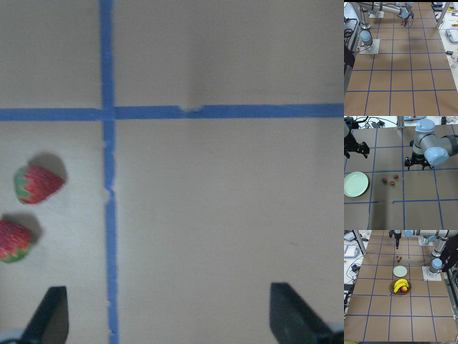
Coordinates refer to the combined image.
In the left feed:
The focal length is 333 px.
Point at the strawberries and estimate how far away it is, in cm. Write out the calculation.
Position in the image: (37, 183)
Endpoints: (16, 196), (50, 171)
Apparent span = √((50 - 16)² + (196 - 171)²) = 42 px
True span ≈ 3.1 cm
Depth = focal length × true span / apparent span = 333 × 3.1 / 42 = 24.6 cm
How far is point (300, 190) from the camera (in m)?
0.260
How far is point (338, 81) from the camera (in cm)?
23.3
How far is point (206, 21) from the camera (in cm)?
22.9
